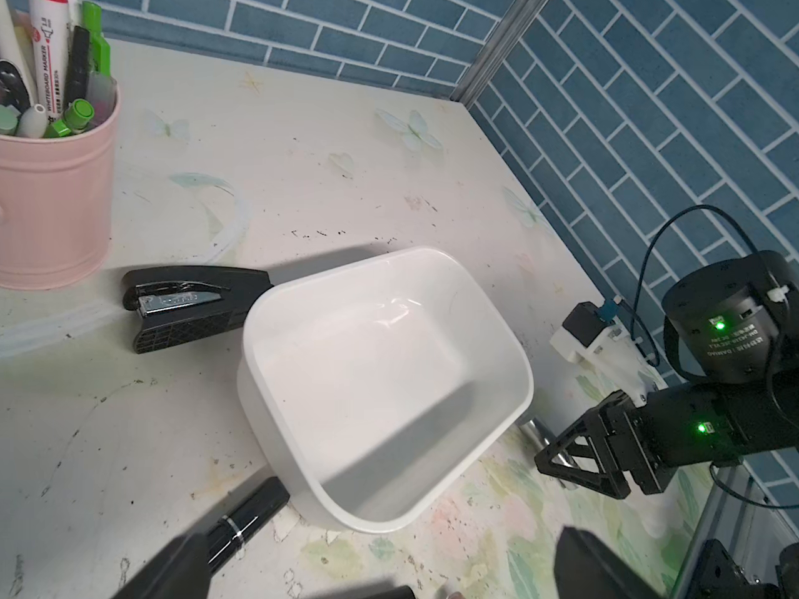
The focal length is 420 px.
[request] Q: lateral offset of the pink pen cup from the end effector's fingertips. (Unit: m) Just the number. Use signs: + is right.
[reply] -0.18
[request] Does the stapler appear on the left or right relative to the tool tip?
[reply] left
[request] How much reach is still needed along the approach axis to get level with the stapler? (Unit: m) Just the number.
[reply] 0.20
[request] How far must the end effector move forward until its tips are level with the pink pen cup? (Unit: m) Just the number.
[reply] 0.15
